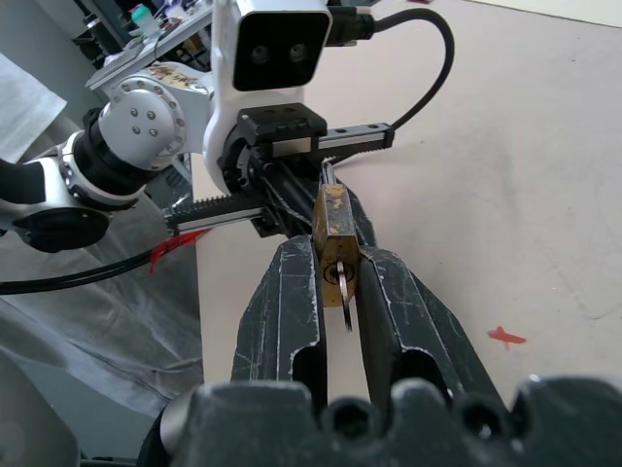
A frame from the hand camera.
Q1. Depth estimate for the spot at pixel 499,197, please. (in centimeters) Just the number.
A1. 23.6

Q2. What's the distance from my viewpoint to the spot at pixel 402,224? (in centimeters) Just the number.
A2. 25.8

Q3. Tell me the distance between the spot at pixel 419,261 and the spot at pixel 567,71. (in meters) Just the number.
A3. 0.201

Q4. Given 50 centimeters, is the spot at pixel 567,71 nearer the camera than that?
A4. Yes.

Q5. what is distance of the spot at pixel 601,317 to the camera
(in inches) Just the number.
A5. 6.6

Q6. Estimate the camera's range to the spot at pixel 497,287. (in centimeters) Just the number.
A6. 19.8

